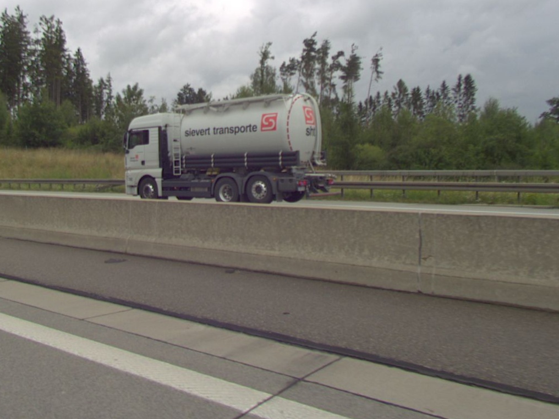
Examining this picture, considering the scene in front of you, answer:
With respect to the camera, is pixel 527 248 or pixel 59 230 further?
pixel 59 230

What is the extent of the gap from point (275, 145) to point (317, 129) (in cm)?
169

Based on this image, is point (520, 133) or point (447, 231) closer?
point (447, 231)

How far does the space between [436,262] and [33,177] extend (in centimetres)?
4219

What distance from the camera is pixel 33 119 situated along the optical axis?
62.0 metres

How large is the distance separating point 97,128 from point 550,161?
4528 centimetres

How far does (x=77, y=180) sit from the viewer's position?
128 feet

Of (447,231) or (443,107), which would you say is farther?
(443,107)

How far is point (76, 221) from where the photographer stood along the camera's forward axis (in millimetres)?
9793

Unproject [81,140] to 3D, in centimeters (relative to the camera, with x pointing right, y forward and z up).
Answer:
(-2402, 6371, 808)

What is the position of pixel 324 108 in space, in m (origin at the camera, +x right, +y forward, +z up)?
(1.36, 17.26, 3.08)

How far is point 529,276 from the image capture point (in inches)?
237

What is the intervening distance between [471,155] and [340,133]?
26747 millimetres

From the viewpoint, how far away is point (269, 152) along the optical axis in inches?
730

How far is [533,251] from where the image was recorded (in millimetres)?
6043

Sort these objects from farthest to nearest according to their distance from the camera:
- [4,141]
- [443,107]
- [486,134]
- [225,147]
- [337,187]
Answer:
[4,141]
[486,134]
[443,107]
[225,147]
[337,187]

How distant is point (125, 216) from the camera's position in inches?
360

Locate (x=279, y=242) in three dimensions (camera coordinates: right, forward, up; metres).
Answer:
(-0.02, 7.48, -0.43)

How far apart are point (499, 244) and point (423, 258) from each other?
776 millimetres

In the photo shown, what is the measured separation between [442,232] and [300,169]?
1210 cm

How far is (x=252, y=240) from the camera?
25.4ft

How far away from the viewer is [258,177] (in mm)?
19380

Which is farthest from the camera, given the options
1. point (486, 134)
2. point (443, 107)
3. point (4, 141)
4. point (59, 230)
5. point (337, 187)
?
point (4, 141)
